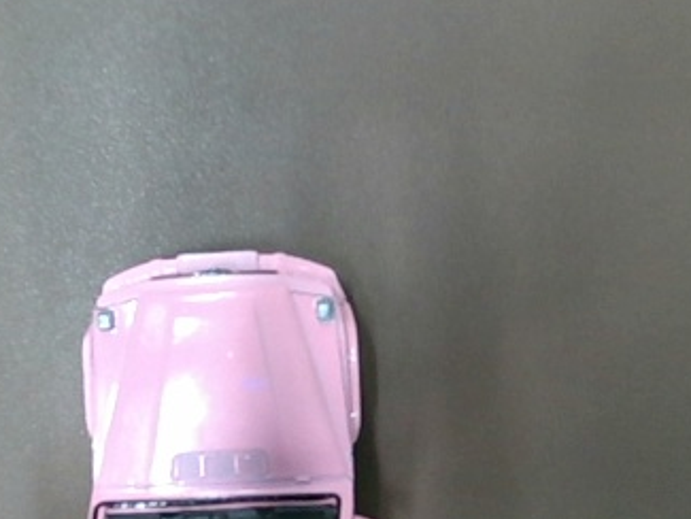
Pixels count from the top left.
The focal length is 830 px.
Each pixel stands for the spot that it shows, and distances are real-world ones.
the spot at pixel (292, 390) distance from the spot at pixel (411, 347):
3.7 centimetres
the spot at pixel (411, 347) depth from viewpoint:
16.6 centimetres
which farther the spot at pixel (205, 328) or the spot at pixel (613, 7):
The spot at pixel (613, 7)
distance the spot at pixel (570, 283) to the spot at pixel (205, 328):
7.5 centimetres
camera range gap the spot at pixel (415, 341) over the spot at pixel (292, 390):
2.9 centimetres
